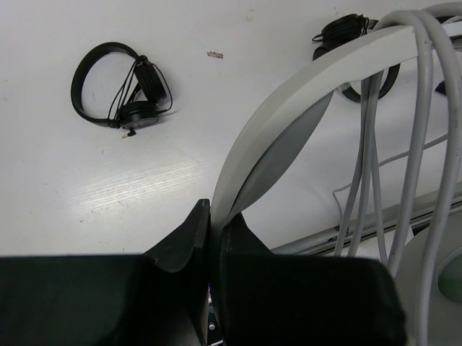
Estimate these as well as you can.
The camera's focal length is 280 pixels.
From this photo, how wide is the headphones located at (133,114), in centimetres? 17.2
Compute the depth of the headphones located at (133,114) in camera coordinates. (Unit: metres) 0.462
